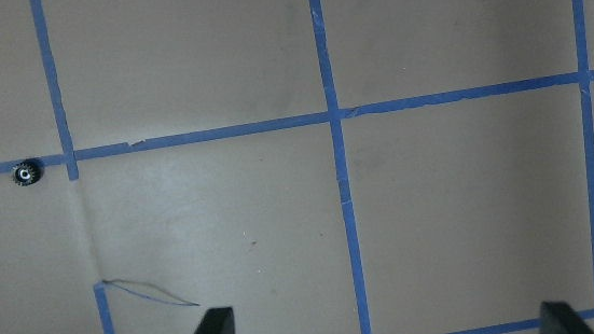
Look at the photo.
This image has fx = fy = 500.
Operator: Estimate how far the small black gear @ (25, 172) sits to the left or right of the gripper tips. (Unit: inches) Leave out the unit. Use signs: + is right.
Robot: -12
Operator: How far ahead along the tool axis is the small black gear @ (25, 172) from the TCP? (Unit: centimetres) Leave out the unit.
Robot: 29
